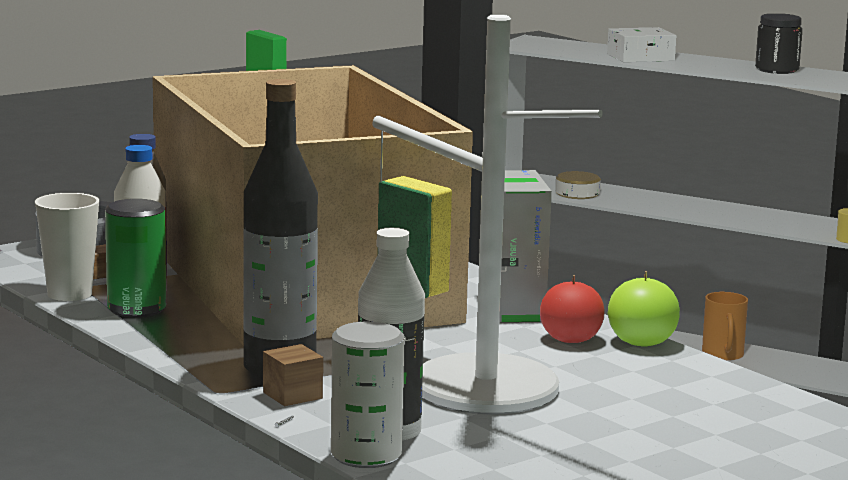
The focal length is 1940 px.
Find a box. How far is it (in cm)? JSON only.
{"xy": [524, 246], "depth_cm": 216.0}
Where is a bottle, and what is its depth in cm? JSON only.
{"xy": [279, 238], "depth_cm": 195.2}
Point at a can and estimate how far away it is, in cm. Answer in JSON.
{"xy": [367, 394], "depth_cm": 174.9}
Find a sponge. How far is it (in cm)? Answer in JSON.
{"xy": [424, 227], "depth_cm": 199.6}
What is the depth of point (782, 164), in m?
6.256
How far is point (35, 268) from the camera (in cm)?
233.4
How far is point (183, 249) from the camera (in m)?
2.286
